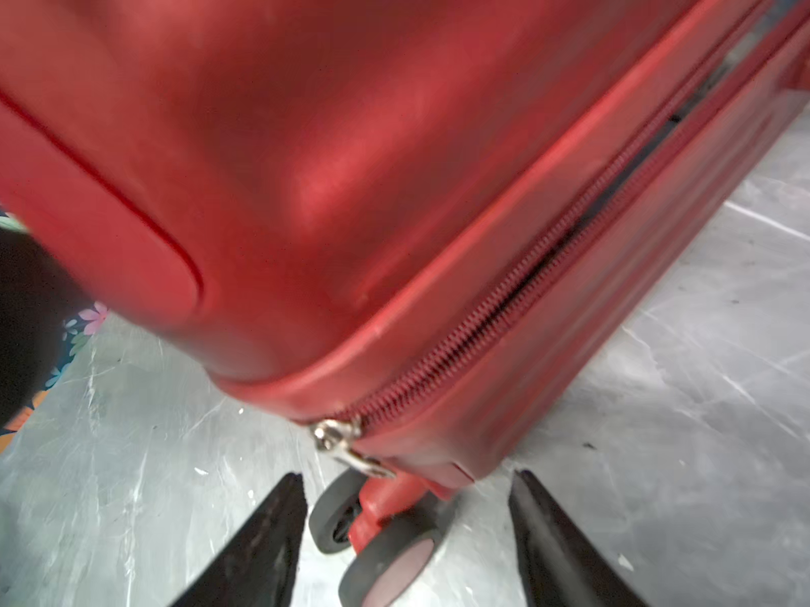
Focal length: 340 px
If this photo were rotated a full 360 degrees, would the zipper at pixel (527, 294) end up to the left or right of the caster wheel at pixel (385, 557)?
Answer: Right
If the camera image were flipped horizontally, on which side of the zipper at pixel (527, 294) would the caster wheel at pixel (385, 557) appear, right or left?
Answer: Right
